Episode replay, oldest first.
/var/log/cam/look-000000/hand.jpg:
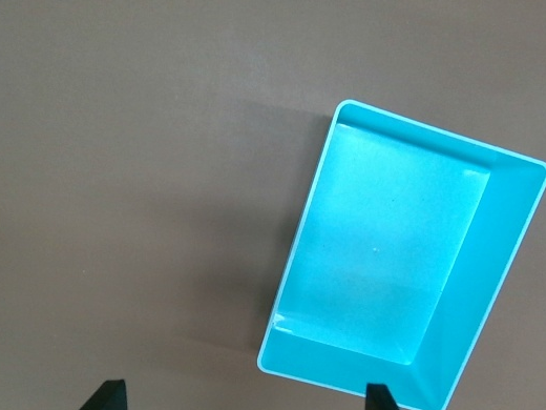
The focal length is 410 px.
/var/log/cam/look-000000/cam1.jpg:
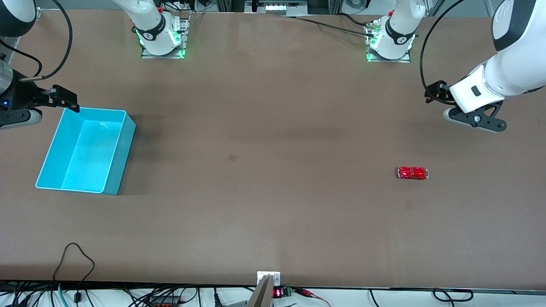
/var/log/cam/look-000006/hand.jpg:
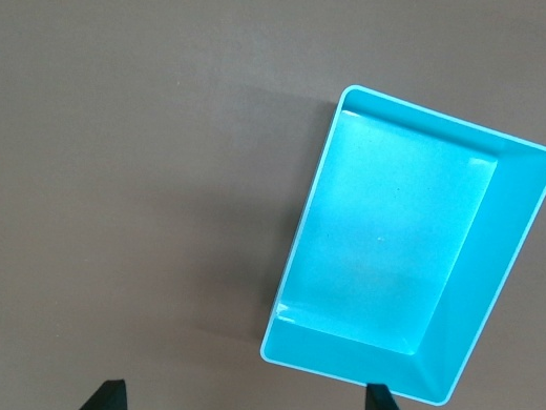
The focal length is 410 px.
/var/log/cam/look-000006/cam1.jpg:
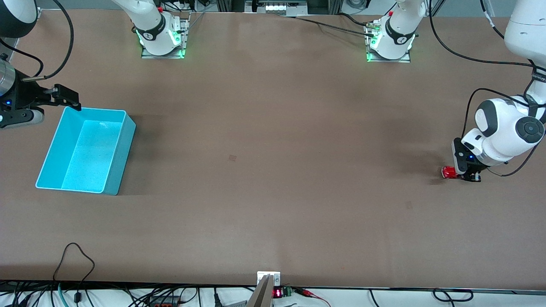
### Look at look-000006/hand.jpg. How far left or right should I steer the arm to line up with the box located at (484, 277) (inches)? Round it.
right 10

